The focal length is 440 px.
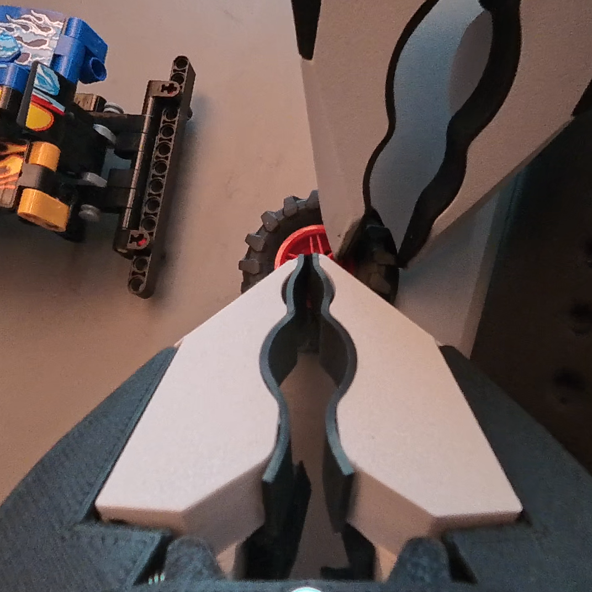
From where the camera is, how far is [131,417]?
0.08 m

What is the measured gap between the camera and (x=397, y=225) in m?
0.17

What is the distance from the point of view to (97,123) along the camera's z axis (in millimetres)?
181

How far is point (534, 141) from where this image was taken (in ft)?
0.37

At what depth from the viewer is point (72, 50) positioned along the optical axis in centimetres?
15.7

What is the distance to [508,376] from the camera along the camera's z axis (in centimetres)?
13.3

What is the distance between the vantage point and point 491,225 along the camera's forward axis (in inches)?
6.48

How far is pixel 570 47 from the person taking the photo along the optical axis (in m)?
0.10

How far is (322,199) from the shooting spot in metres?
0.13

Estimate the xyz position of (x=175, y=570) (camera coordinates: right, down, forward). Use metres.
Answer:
(-0.015, 0.035, 0.056)

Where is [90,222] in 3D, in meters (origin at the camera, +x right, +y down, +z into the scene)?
(-0.088, -0.031, 0.197)

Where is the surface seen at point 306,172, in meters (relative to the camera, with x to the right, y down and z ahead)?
(0.005, -0.050, 0.185)
